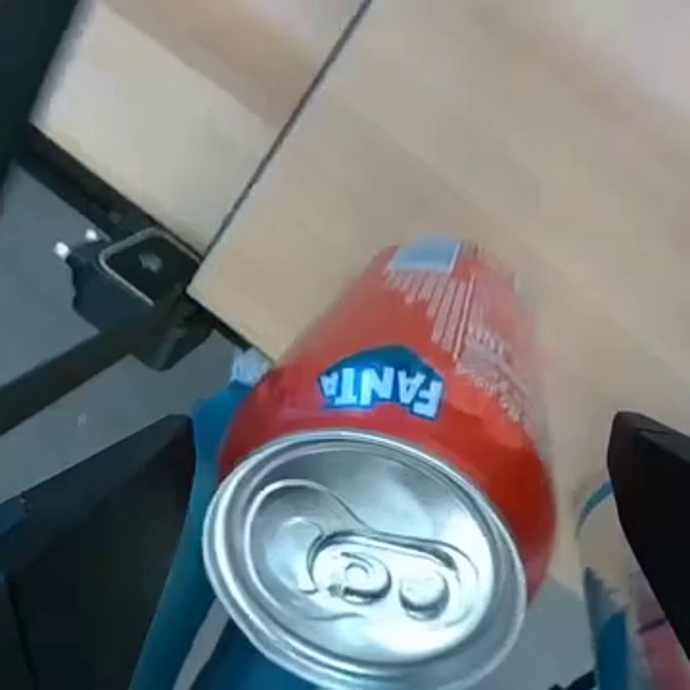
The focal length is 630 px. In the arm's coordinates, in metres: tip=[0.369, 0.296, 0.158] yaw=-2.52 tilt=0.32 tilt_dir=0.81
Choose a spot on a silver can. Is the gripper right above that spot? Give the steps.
Silver can: at (363, 562)
Where the gripper would land: (412, 452)
Error right in the image ≈ -0.006 m
Error up in the image ≈ -0.020 m
Image right, in the arm's axes = (cos(yaw), sin(yaw)) = (cos(-2.52), sin(-2.52)) = (-0.813, -0.582)
Image up, in the arm's axes = (-sin(yaw), cos(yaw)) = (0.582, -0.813)
Move = error right × image right + error up × image up = -0.006 × (-0.813, -0.582) + (-0.020) × (0.582, -0.813) = (-0.007, 0.020) m
New position = tip + move = (0.369, 0.296) + (-0.007, 0.020) = (0.362, 0.316) m
Length of the move = √((-0.007)² + 0.020²) = 0.021 m
Lined up (within 0.02 m)? 0.021 ≥ 0.02, so no
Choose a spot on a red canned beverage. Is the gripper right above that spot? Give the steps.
Red canned beverage: at (380, 529)
Where the gripper would land: (412, 452)
Error right in the image ≈ -0.004 m
Error up in the image ≈ -0.013 m
Image right, in the arm's axes = (cos(yaw), sin(yaw)) = (cos(-2.52), sin(-2.52)) = (-0.813, -0.582)
Image up, in the arm's axes = (-sin(yaw), cos(yaw)) = (0.582, -0.813)
Move = error right × image right + error up × image up = -0.004 × (-0.813, -0.582) + (-0.013) × (0.582, -0.813) = (-0.004, 0.013) m
New position = tip + move = (0.369, 0.296) + (-0.004, 0.013) = (0.365, 0.309) m
Length of the move = √((-0.004)² + 0.013²) = 0.014 m
Lined up (within 0.02 m)? 0.014 < 0.02, so yes
